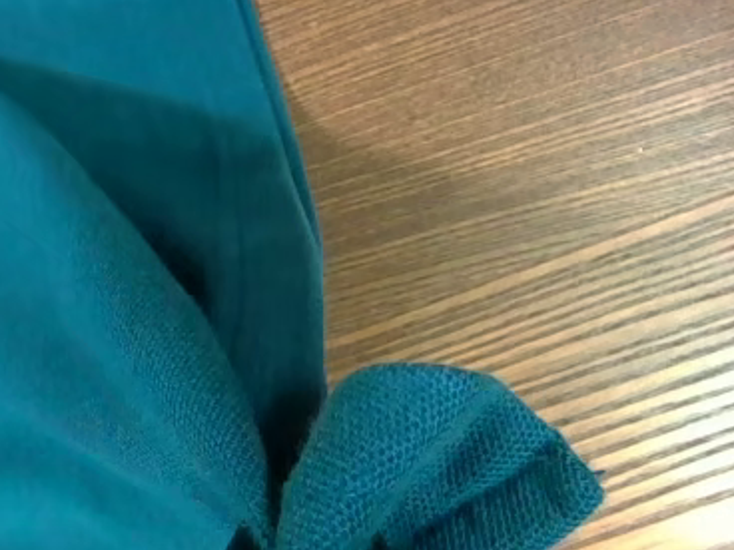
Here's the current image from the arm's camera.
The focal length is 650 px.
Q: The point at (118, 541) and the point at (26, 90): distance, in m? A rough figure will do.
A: Roughly 0.17 meters.
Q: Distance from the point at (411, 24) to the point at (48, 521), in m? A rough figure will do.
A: Just about 0.23 meters.
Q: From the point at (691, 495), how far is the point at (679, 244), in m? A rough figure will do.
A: They're about 0.09 meters apart.
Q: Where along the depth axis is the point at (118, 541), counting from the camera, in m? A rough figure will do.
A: Roughly 0.22 meters.
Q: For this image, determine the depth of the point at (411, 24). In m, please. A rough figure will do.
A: About 0.23 meters.
